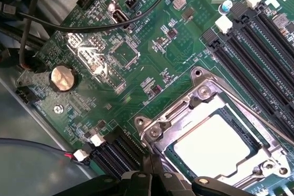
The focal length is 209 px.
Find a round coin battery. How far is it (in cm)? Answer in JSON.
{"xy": [64, 78], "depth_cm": 16.2}
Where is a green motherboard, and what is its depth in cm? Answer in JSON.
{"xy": [140, 54], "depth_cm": 15.2}
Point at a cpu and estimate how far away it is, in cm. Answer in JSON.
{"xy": [214, 144], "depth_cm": 14.8}
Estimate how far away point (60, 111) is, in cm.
17.4
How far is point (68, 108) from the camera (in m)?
0.174
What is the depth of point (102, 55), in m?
0.157
